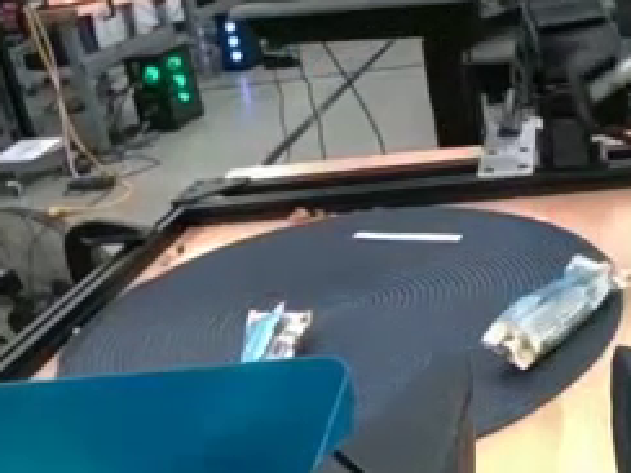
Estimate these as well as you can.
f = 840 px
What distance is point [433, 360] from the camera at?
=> 50.0 centimetres
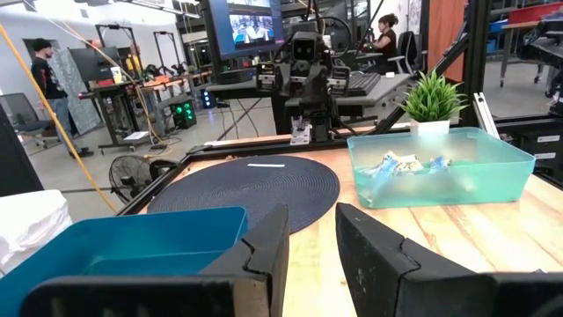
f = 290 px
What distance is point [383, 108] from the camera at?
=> 102.1 centimetres
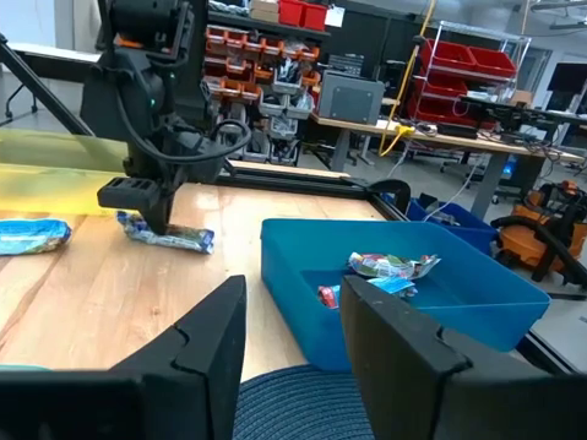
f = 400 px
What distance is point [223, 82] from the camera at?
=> 228.1 centimetres
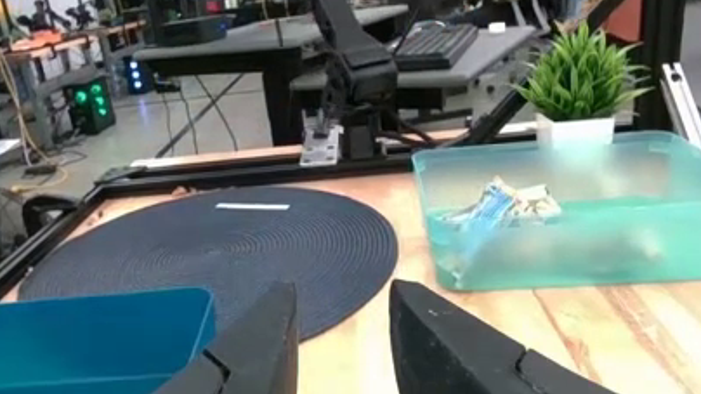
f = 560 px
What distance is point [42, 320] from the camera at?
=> 37.9 centimetres
